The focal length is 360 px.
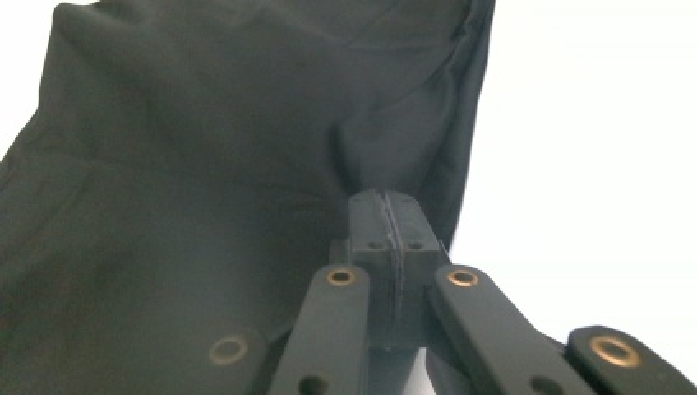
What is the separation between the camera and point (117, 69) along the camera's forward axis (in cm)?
18.4

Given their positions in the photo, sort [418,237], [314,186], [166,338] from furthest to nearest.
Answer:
[314,186] → [166,338] → [418,237]

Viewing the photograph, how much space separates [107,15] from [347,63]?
14.2 cm

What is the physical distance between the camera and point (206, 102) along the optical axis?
0.575ft

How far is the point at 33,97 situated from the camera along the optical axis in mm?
194

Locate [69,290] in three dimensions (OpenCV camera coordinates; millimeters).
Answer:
(-119, 40, 152)

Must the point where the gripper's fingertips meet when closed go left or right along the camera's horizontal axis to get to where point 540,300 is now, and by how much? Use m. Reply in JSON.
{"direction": "right", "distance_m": 0.066}

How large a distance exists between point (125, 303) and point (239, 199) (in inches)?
2.44

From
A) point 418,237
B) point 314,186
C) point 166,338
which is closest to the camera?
point 418,237

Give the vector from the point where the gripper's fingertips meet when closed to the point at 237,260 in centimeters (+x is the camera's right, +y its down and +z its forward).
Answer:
(-5.5, 1.8, 3.7)

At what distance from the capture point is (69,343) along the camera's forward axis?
141mm

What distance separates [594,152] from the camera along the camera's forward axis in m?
0.159

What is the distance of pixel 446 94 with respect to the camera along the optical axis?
168 mm

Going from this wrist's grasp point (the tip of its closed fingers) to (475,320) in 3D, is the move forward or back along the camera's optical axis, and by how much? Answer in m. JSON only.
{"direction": "back", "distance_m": 0.052}

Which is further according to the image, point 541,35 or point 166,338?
point 541,35

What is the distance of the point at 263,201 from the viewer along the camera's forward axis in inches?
6.38

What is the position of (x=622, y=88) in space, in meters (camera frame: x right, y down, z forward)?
(0.132, -0.053, 0.170)

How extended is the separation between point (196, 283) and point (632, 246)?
177mm

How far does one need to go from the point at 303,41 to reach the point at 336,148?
5.9cm

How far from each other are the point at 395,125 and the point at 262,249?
0.265 ft

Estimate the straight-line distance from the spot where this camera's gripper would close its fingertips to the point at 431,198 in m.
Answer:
0.051

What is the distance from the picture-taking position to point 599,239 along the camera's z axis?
0.474ft

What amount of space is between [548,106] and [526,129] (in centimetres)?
1.7

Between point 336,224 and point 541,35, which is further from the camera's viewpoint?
point 541,35

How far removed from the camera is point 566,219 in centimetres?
14.9

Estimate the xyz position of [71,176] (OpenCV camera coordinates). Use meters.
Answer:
(-0.136, -0.011, 0.175)
